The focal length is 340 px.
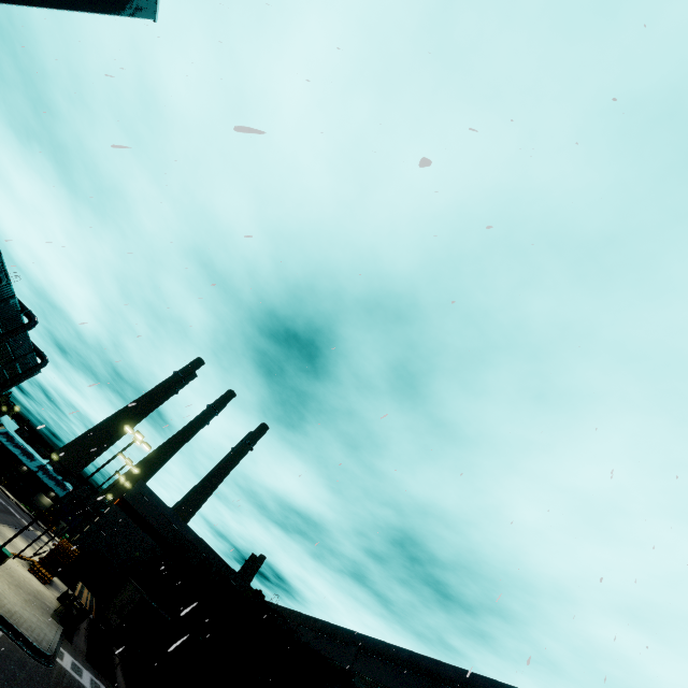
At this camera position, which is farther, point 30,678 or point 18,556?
point 18,556

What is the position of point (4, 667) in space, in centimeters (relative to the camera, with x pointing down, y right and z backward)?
(1224, -1285, -1303)

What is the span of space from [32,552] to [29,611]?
942 inches

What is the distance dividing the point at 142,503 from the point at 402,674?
3407 centimetres

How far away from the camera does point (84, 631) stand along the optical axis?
27.2 meters

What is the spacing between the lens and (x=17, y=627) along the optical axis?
16094mm

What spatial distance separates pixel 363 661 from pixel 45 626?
69.1ft

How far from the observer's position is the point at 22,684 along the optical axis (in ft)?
42.5

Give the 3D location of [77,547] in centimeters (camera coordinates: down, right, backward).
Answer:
(2187, -2857, -3694)

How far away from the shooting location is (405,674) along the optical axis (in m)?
22.7

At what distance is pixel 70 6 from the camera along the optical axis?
1002cm

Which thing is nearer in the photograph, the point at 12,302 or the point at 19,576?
the point at 19,576

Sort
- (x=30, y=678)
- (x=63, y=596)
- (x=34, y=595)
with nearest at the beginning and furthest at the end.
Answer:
1. (x=30, y=678)
2. (x=34, y=595)
3. (x=63, y=596)

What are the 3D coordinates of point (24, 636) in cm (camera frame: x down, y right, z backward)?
(1353, -1477, -1589)

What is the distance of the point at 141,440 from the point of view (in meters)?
25.1

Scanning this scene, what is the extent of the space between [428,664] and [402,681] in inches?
92.8

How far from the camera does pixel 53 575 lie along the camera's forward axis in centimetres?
2953

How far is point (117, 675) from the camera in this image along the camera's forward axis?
79.3 feet

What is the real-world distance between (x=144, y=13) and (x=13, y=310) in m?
47.1

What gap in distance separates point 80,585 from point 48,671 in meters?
15.7

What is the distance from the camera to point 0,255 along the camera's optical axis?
35094 mm

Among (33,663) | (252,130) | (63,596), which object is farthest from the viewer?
(63,596)

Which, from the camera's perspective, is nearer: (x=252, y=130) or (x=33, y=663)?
(x=252, y=130)
